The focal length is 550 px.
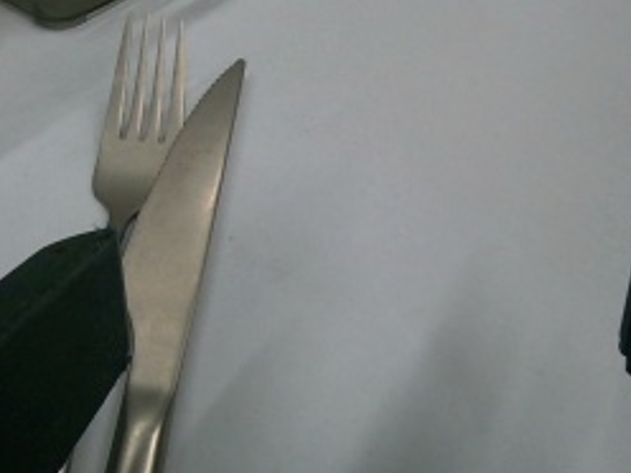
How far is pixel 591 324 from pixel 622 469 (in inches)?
1.54

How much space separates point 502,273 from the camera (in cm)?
16.3

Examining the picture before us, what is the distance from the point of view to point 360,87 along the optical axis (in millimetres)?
205

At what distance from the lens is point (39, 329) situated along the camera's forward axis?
0.226ft

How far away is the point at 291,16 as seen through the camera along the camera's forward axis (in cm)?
22.7

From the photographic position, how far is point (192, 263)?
149mm

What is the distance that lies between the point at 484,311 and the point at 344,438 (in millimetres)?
54

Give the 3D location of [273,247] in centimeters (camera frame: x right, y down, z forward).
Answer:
(-1.2, 0.3, 15.7)

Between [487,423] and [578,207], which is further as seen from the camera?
[578,207]

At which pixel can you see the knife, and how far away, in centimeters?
[174, 265], 14.9 centimeters

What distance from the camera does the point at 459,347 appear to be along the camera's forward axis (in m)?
0.146

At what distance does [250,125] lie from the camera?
0.607 ft

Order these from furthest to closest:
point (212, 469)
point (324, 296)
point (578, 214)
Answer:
point (578, 214) → point (324, 296) → point (212, 469)

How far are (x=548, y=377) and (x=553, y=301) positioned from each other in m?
0.025

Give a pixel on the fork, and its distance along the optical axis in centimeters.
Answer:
[133,128], 17.6 centimeters

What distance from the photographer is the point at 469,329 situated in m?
0.150

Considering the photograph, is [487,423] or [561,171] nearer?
[487,423]

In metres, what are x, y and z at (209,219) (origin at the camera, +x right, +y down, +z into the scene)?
(-0.030, -0.005, 0.157)

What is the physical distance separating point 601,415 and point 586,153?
101 millimetres
